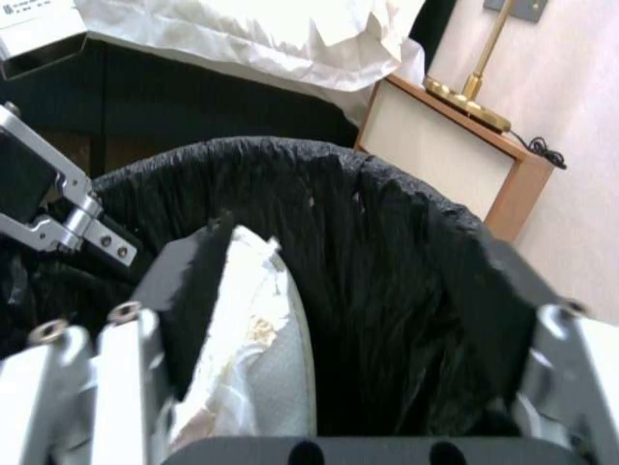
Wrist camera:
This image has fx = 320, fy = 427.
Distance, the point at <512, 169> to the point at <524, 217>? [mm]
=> 269 millimetres
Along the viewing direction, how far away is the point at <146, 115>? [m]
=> 0.612 metres
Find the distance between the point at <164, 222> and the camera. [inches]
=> 8.0 inches
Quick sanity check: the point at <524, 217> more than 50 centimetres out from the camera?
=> yes
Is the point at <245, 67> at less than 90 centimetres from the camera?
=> yes
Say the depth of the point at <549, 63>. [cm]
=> 84.6 centimetres
